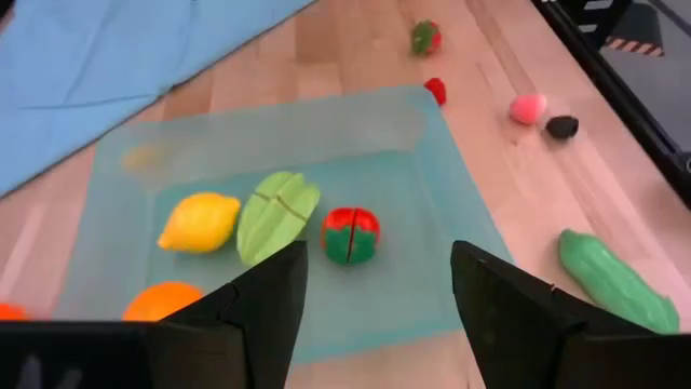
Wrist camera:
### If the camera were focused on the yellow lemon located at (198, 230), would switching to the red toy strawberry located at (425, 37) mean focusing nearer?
no

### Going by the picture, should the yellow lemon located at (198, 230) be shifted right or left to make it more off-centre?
left

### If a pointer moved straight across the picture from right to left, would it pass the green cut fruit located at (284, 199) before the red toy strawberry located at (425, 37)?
no

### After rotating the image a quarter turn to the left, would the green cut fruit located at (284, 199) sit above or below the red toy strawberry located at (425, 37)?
below

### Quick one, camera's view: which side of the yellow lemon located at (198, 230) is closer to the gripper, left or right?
right

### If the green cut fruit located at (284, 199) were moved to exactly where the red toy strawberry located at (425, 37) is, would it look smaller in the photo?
yes

